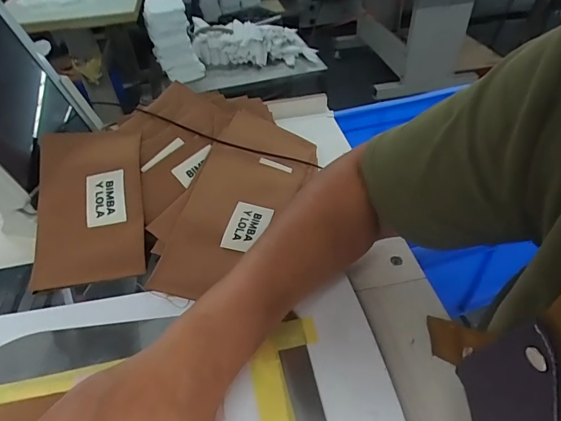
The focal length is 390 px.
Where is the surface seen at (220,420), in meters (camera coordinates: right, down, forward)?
(-0.044, 0.154, 0.286)

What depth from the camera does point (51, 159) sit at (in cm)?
43.7

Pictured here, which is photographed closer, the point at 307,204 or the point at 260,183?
the point at 307,204

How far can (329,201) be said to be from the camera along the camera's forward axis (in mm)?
335

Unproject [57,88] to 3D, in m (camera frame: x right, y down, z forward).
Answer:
(-0.275, -0.150, 0.482)

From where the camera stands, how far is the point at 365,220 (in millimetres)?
341

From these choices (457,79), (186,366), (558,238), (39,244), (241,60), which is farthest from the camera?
(457,79)

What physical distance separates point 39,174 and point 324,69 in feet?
4.472

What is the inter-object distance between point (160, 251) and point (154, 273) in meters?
0.025

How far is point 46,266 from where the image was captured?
395mm

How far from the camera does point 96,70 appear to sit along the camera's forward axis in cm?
180.3

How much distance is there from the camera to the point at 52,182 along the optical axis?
430 mm

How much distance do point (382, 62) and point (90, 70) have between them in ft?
4.806

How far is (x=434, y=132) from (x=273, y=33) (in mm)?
1547

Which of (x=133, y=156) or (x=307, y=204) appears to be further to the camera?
(x=133, y=156)

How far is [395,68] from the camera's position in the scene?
2.098 m

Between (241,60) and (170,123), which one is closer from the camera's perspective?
(170,123)

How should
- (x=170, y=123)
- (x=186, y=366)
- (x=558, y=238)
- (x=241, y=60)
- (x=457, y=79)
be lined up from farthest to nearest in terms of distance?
1. (x=457, y=79)
2. (x=241, y=60)
3. (x=170, y=123)
4. (x=186, y=366)
5. (x=558, y=238)

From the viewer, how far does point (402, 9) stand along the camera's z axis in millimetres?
2351

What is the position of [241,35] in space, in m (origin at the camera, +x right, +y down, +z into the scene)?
(-0.161, -0.719, 1.601)

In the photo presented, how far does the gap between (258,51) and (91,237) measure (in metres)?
1.397

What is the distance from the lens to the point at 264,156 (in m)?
0.468

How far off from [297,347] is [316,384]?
3.2cm
